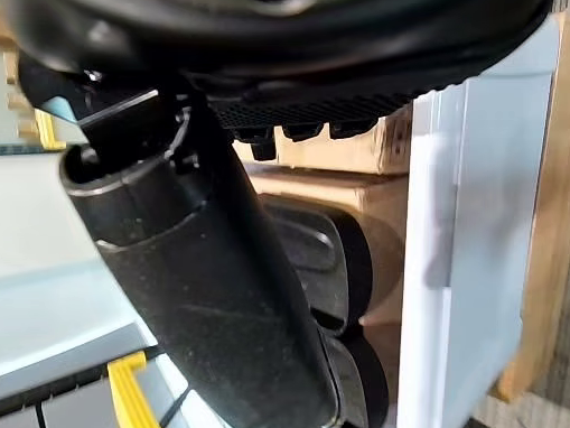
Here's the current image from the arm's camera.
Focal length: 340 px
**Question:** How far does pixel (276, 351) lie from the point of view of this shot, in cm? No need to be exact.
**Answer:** 7cm

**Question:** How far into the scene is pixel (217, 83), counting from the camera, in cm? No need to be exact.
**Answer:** 7cm

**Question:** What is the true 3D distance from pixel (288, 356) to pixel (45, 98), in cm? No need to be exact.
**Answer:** 7cm

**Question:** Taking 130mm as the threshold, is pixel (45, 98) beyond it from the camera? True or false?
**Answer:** false

